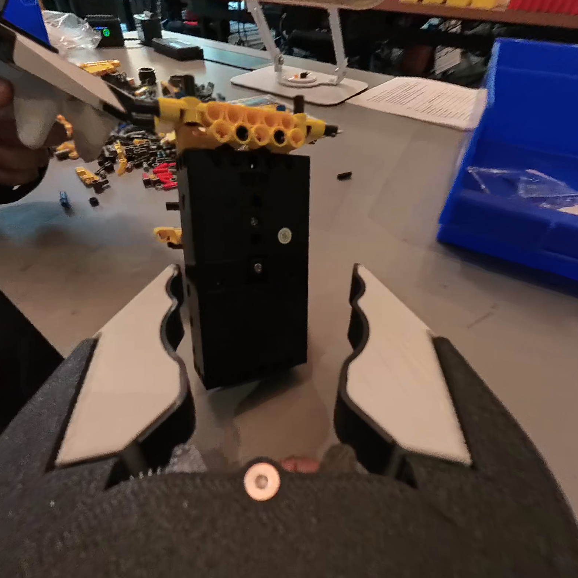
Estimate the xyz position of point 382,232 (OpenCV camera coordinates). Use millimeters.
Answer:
(81, -50, 270)

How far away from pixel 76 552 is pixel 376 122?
0.527 metres

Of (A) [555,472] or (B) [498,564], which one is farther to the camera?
(A) [555,472]

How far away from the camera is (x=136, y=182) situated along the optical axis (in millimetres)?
300

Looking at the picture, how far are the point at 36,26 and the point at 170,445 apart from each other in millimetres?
795

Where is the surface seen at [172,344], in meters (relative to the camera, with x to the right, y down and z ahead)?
(-0.039, 0.018, 0.096)

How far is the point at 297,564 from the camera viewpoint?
0.042 metres

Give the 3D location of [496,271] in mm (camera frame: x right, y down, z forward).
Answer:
(160, -14, 244)

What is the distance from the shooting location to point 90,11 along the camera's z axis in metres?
0.691

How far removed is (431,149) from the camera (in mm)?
399

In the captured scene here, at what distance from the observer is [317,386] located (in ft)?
0.549

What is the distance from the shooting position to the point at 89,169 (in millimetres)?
313

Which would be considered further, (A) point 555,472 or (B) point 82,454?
(A) point 555,472

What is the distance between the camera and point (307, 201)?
0.462 ft

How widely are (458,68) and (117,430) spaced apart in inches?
183.57

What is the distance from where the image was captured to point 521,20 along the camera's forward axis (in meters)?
1.231

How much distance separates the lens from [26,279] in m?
0.202

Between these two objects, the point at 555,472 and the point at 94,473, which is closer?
the point at 94,473

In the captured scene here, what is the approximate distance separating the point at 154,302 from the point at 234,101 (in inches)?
19.85

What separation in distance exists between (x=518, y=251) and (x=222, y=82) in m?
0.574

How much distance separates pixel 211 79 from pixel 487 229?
57.9cm
